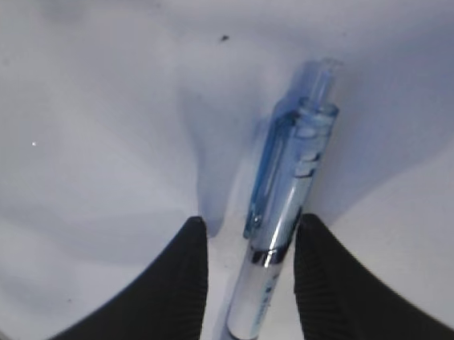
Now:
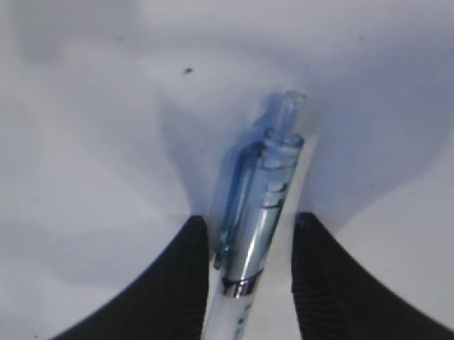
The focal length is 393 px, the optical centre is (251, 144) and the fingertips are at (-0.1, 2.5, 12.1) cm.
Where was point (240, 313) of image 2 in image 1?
[268, 281]
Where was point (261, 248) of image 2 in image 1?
[291, 218]
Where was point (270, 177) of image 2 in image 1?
[303, 146]
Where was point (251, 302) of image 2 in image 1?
[279, 272]
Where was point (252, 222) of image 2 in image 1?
[283, 192]
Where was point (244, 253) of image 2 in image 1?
[273, 223]
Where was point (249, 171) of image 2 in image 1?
[281, 141]
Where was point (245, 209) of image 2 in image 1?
[277, 179]
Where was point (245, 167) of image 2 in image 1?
[277, 137]
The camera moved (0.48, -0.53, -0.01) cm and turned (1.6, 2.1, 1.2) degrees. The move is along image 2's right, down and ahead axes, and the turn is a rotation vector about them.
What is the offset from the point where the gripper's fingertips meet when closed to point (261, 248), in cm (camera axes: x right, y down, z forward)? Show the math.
Same point in image 1: (291, 218)
Lens distortion: small
With the camera's turn undone = (291, 218) rotated by (-1.6, -2.1, -1.2) degrees = (278, 228)
Parallax in y = 228 - 248 = -20 px
Pixels from centre = 228 - 144 = 84 px
Depth = (focal length · move down - pixels from centre · move ahead) / parallax = (393 · (-0.53) - 84 · (-0.01)) / (-20) = (-208.29 - (-0.84)) / (-20) = -207.45 / (-20) = 10.4 cm
Right of the camera = (x - centre x) · depth / focal length = (261 - 251) · 10.4 / 393 = 0.3 cm
Down from the camera = (y - centre y) · depth / focal length = (248 - 144) · 10.4 / 393 = 2.8 cm
Offset = (right, down, depth) - fingertips = (0.3, 2.8, 10.4) - (-0.1, 2.5, 12.1) = (0.4, 0.3, -1.7) cm
Is that point where the fingertips would close? yes
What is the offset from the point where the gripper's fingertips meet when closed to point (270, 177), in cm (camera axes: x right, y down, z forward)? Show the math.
Same point in image 1: (303, 146)
Lens distortion: small
With the camera's turn undone = (303, 146) rotated by (-1.6, -2.1, -1.2) degrees = (289, 156)
Parallax in y = 156 - 177 = -21 px
Pixels from centre = 156 - 144 = 12 px
Depth = (focal length · move down - pixels from centre · move ahead) / parallax = (393 · (-0.53) - 12 · (-0.01)) / (-21) = (-208.29 - (-0.12)) / (-21) = -208.17 / (-21) = 9.9 cm
Right of the camera = (x - centre x) · depth / focal length = (270 - 251) · 9.9 / 393 = 0.5 cm
Down from the camera = (y - centre y) · depth / focal length = (177 - 144) · 9.9 / 393 = 0.8 cm
Offset = (right, down, depth) - fingertips = (0.5, 0.8, 9.9) - (-0.1, 2.5, 12.1) = (0.6, -1.7, -2.2) cm
Is that point where the fingertips would close? no
